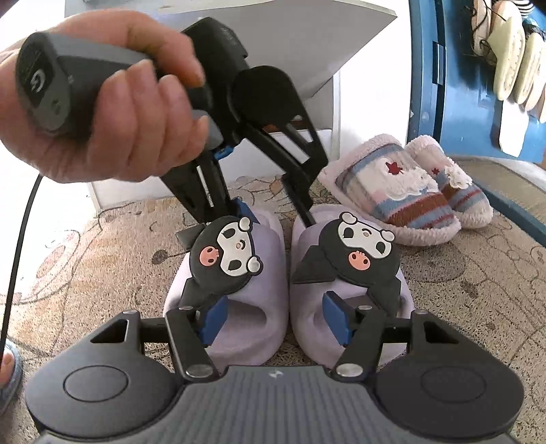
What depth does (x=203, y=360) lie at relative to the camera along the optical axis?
6.3 cm

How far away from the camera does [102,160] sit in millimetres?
80

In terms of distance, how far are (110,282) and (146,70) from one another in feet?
0.864

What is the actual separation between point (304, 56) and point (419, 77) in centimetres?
33.9

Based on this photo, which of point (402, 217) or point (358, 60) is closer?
point (402, 217)

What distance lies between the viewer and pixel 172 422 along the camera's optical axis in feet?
0.129

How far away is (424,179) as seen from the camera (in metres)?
0.276

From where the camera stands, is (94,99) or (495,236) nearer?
(94,99)

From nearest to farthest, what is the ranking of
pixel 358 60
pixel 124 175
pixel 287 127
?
pixel 124 175 < pixel 287 127 < pixel 358 60

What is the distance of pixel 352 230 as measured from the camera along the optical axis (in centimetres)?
17.0

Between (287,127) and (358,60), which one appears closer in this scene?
(287,127)

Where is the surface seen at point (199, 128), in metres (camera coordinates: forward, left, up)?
(0.119, 0.039, 0.057)

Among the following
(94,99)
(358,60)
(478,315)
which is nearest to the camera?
(94,99)

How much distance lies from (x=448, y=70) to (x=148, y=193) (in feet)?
2.526

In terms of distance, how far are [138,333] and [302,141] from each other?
15.2cm

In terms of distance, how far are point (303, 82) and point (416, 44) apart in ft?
1.053

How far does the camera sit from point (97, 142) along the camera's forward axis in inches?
2.91

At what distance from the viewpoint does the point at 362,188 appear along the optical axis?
0.308 metres

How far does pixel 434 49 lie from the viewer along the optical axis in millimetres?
405

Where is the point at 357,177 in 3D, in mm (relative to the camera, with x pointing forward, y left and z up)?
(319, -107, 80)

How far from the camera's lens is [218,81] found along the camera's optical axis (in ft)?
0.457

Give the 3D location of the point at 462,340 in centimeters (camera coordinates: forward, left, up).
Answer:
(6.1, -5.9, -3.2)
